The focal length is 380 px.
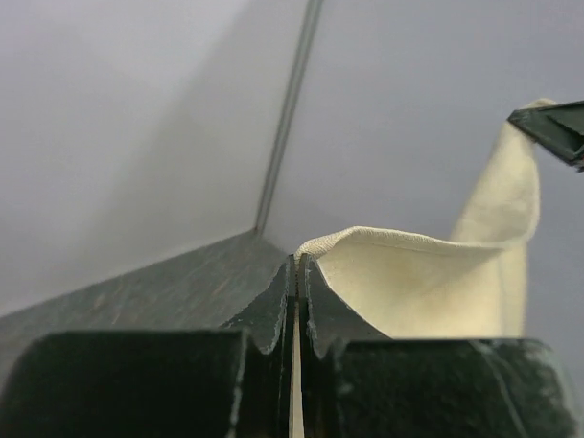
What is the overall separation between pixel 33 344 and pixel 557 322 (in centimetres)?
98.1

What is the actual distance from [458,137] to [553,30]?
23.7 centimetres

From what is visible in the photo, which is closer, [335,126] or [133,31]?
[133,31]

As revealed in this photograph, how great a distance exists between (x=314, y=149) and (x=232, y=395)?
99.1cm

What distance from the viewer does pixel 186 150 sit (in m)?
0.847

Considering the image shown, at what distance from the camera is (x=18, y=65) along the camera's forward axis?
21.37 inches

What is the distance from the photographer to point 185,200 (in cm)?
92.2

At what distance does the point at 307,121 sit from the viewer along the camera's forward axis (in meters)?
0.998

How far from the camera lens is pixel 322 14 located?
904 mm

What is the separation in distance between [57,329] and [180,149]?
16.70 inches

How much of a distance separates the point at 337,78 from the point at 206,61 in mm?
321

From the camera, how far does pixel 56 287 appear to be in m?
0.763

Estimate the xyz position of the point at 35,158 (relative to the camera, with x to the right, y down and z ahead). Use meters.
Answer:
(-0.418, -0.099, 0.620)

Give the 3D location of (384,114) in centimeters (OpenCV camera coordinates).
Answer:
(21.3, -24.2, 86.2)

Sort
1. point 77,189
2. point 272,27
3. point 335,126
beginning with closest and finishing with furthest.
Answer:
point 77,189, point 272,27, point 335,126

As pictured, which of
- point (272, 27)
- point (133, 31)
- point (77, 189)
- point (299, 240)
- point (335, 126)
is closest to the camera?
point (133, 31)

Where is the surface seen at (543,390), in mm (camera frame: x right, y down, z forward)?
(21, 15, 31)

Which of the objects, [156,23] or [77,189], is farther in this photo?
[77,189]

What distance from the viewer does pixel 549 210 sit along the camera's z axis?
0.698 meters

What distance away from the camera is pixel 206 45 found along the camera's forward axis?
0.753 meters

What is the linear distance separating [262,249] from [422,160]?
1.641ft

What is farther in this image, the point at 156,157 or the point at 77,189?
the point at 156,157

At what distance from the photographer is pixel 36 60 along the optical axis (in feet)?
1.821
